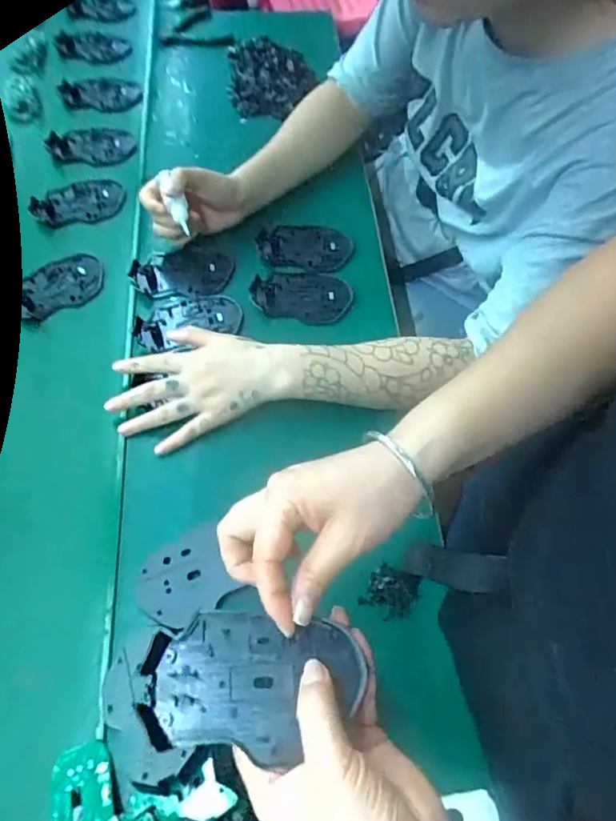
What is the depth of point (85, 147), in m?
0.746
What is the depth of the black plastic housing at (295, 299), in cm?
63.7
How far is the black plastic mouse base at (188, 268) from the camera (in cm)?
64.4
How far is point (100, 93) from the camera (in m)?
0.798
